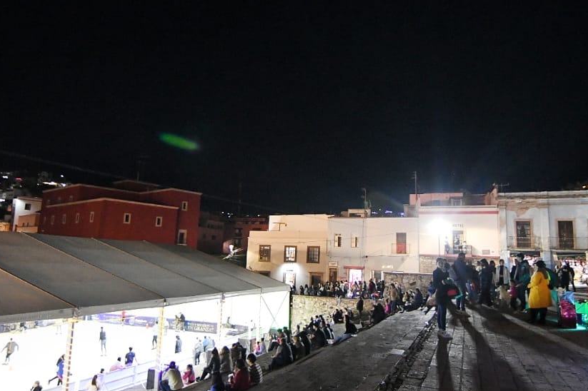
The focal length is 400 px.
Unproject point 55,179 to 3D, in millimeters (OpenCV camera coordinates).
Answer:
(-33640, -2295, 58441)

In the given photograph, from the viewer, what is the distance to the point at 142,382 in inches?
419

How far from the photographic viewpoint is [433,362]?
18.8ft

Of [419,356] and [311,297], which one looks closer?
[419,356]

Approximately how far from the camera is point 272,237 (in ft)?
108

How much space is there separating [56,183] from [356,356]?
59427 millimetres

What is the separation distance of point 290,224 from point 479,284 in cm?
1990

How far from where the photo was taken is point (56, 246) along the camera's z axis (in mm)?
10432

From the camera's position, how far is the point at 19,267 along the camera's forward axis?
830 centimetres

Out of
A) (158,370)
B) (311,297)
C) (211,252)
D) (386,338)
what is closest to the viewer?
(386,338)

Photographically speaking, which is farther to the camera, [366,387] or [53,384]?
[53,384]

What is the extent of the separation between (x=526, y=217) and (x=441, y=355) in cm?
2146

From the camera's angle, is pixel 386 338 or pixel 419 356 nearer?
pixel 419 356

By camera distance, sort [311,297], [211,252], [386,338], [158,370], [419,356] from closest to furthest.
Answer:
[419,356]
[386,338]
[158,370]
[311,297]
[211,252]

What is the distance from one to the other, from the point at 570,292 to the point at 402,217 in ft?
61.9

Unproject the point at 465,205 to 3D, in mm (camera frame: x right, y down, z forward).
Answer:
(12746, 784, 28665)

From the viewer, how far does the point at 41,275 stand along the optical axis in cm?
828

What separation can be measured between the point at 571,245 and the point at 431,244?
8.13 m

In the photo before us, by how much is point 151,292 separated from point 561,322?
9.08 meters

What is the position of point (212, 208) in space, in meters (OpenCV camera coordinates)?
(-13.38, 2.21, 67.28)

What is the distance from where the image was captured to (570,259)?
2256 centimetres

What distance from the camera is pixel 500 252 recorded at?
956 inches

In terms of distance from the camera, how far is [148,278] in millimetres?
10246
